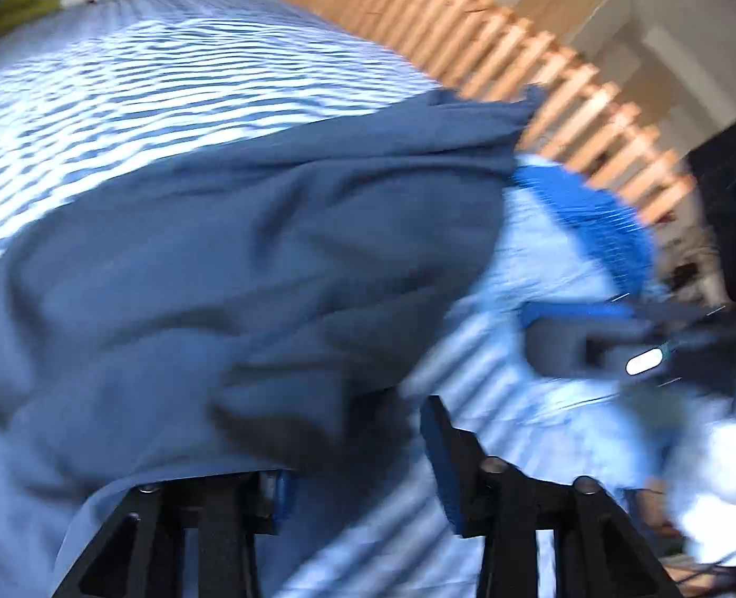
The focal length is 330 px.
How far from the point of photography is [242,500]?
6.2cm

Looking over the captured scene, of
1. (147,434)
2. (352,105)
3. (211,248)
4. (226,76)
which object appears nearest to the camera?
(147,434)

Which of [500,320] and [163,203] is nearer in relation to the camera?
[163,203]

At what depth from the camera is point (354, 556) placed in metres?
0.114

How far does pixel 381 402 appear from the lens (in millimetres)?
164

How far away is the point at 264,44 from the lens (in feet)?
1.196

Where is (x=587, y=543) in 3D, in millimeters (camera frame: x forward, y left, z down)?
(42, -47, 52)

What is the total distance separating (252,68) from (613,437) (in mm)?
549

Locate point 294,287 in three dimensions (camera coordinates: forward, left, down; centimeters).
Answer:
(15.9, 3.6, -0.6)

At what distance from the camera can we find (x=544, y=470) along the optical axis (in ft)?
0.608

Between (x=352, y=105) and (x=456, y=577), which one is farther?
(x=352, y=105)

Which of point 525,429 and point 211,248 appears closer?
point 211,248

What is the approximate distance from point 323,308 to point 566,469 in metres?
0.219

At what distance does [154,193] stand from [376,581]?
24.6cm

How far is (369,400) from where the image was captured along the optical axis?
6.36 inches

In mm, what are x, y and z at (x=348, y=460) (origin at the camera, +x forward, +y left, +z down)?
(140, 9, 77)

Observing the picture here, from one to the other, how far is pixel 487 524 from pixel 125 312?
15.9cm

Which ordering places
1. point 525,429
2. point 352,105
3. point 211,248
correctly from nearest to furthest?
point 211,248
point 525,429
point 352,105

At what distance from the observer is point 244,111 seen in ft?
0.795

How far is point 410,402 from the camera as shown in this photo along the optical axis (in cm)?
17.2

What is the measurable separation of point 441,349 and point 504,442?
0.078 m

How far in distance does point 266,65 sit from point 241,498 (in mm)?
439

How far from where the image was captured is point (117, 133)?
6.72 inches
